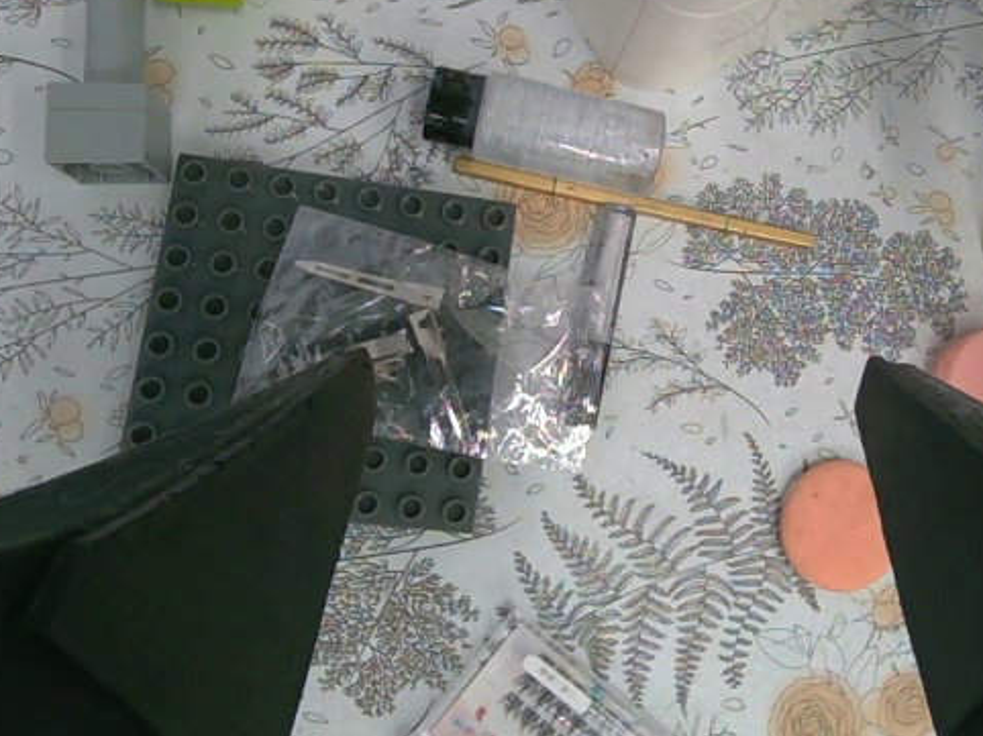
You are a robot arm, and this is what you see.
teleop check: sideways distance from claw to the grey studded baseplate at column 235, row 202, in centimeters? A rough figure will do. left 14 centimeters
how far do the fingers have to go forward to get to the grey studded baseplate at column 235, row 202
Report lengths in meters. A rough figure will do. 0.15 meters
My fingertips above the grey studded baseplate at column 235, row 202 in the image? no
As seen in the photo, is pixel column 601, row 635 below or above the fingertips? below
